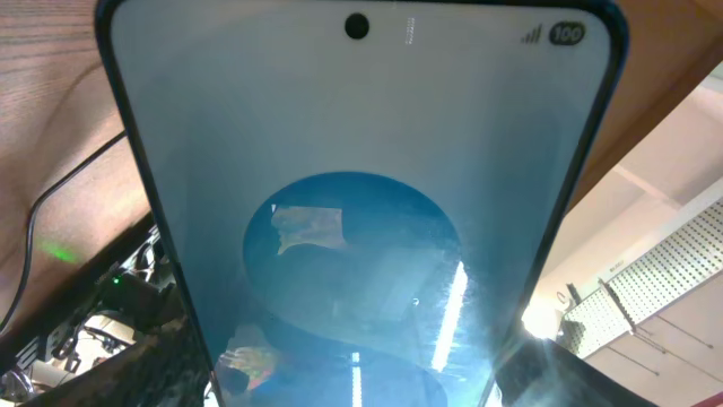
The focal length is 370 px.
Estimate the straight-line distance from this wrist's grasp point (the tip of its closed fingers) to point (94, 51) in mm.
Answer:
327

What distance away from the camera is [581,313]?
2.085 m

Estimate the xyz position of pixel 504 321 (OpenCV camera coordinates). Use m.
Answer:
(0.032, 0.027, 0.083)

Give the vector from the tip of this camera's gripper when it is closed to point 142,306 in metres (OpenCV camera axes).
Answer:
(-0.300, 0.107, 0.404)

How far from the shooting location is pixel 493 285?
7.8 cm

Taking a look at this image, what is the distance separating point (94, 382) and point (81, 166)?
1.239ft

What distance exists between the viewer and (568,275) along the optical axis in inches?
93.27

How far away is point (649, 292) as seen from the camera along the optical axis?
1768mm

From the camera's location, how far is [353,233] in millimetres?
73

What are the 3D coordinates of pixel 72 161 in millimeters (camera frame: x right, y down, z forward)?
(-266, -40, 334)

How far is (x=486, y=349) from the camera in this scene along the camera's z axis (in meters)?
0.088

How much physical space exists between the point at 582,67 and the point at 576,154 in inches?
0.58

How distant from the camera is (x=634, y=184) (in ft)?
6.809

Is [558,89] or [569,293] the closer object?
[558,89]

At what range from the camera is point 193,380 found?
0.277ft

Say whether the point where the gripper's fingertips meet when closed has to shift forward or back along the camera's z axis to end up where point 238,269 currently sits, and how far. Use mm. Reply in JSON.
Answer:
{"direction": "back", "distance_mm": 18}

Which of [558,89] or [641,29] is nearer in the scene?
[558,89]

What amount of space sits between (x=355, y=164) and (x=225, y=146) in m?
0.023

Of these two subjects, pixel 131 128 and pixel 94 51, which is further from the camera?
pixel 94 51

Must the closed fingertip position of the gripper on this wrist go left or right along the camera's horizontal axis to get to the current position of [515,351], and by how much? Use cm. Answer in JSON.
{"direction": "right", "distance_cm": 3.8}

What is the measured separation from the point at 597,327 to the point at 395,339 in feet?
7.649

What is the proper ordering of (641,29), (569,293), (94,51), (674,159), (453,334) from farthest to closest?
(569,293), (674,159), (641,29), (94,51), (453,334)

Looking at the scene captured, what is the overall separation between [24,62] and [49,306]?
0.332 metres

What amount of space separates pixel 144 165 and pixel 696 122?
2.266 metres

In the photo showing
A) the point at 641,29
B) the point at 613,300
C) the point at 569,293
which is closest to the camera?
the point at 641,29

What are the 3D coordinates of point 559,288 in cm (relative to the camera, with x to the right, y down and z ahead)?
(129.4, 55.5, 238.8)

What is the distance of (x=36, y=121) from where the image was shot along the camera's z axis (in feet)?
0.889
